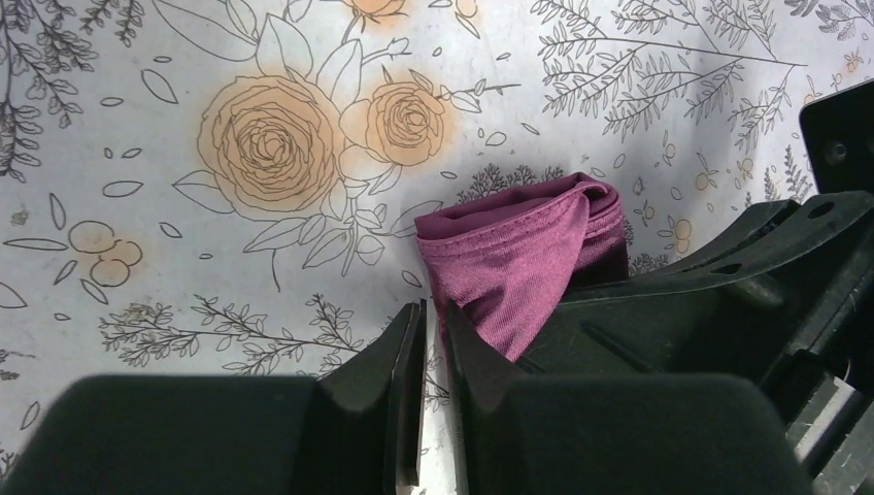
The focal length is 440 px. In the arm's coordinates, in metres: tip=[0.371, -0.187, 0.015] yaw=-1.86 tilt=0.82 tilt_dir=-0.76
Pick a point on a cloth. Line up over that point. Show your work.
Cloth: pixel (508, 242)
Spot straight below the gripper: (432, 308)
Error right in the picture ≈ 0.016 m
Error up in the picture ≈ 0.024 m
Picture right, in the arm's axes = (cos(yaw), sin(yaw)) = (cos(-1.86), sin(-1.86)) = (-0.285, -0.958)
Picture up, in the arm's axes = (-sin(yaw), cos(yaw)) = (0.958, -0.285)
Move = error right * picture right + error up * picture up = 0.016 * (-0.285, -0.958) + 0.024 * (0.958, -0.285) = (0.018, -0.022) m
Target = tip + move = (0.371, -0.187) + (0.018, -0.022) = (0.389, -0.209) m
Distance to move = sqrt(0.018^2 + (-0.022)^2) = 0.028 m
Lined up to begin with (within 0.02 m)? 0.028 >= 0.02, so no
